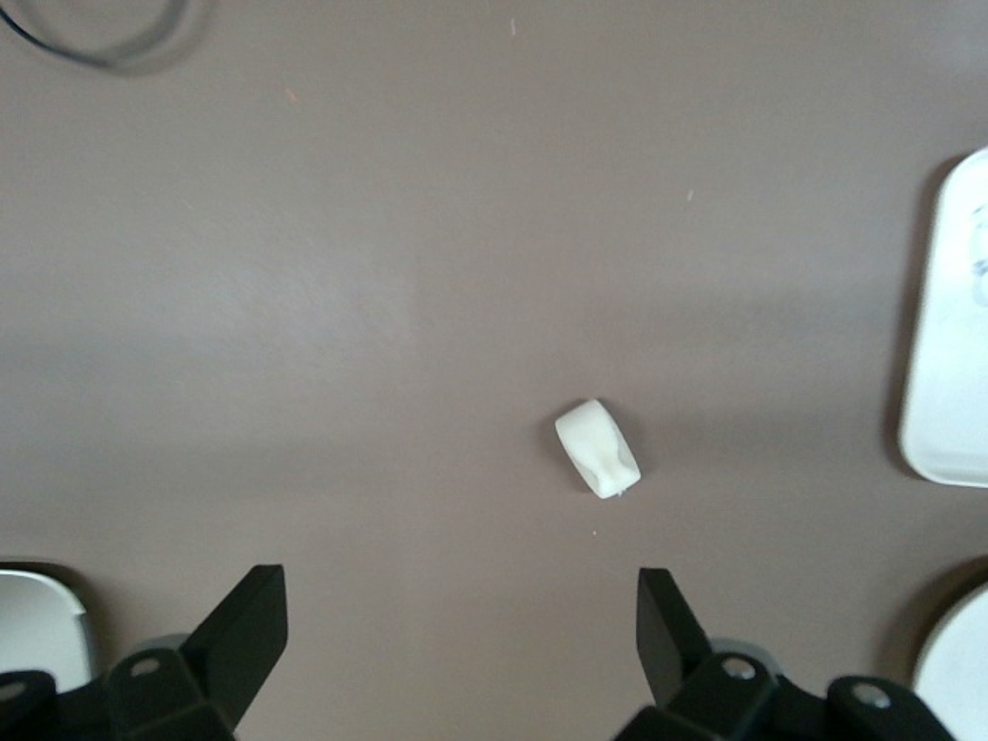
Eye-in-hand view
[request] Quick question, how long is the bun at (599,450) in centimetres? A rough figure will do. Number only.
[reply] 7
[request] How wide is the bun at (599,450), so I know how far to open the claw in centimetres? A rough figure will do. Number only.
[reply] 4
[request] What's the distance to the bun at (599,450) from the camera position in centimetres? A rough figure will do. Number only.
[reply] 39
